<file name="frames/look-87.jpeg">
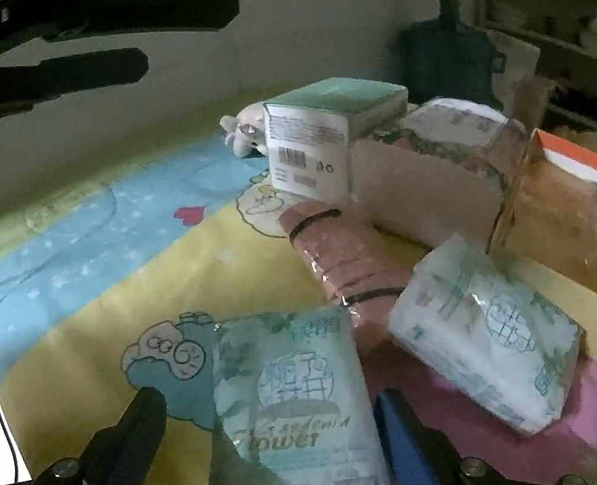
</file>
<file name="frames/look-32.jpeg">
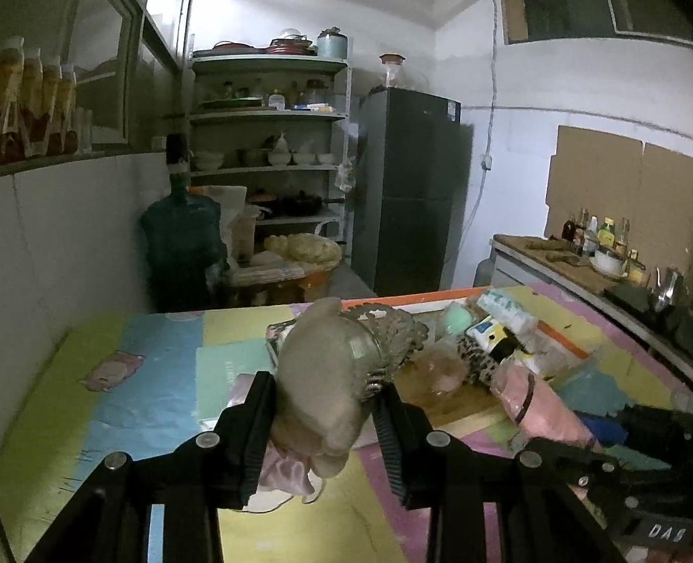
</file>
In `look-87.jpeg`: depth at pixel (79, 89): 14 cm
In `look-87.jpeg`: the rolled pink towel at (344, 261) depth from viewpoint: 17 cm
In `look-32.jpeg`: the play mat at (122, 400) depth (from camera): 25 cm
